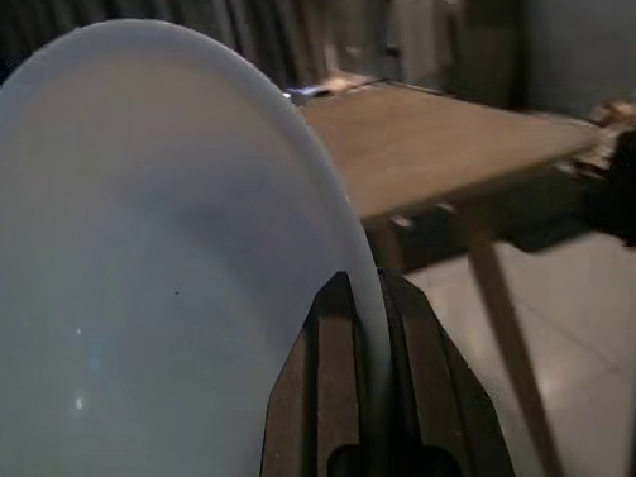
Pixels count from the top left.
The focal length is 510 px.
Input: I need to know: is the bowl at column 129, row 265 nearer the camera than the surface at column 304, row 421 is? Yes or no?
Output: no
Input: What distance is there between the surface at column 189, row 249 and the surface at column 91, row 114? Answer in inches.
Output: 1.7 inches
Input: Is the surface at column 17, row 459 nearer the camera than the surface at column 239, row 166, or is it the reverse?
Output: the surface at column 239, row 166
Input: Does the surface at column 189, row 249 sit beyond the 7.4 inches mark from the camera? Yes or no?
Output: no
